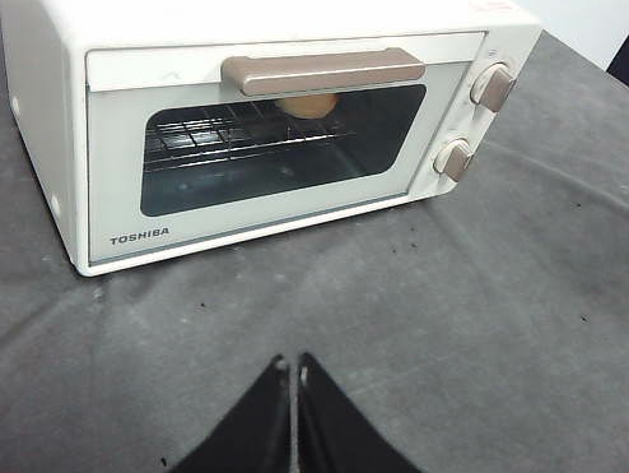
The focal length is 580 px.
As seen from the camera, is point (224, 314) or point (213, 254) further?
point (213, 254)

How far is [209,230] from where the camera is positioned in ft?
1.41

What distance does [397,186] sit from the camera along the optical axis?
0.53m

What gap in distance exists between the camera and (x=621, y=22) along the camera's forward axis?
1.53 m

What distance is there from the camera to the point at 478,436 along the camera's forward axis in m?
0.42

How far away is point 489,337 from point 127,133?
332mm

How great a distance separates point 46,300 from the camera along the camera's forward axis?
0.40m

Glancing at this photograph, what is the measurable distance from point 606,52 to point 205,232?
5.102ft

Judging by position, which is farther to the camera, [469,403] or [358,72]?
[469,403]

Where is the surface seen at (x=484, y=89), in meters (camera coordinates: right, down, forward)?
(0.137, -0.118, 0.472)

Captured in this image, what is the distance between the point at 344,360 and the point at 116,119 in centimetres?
23.5

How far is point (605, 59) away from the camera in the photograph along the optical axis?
161.9 cm

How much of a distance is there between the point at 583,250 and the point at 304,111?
34.5cm

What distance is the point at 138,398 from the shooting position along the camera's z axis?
0.37m

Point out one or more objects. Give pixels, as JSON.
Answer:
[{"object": "oven", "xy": [260, 117]}]

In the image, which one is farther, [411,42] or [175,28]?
[411,42]

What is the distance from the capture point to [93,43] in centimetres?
28.0

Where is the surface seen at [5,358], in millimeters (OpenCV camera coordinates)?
(-196, 77, 362)
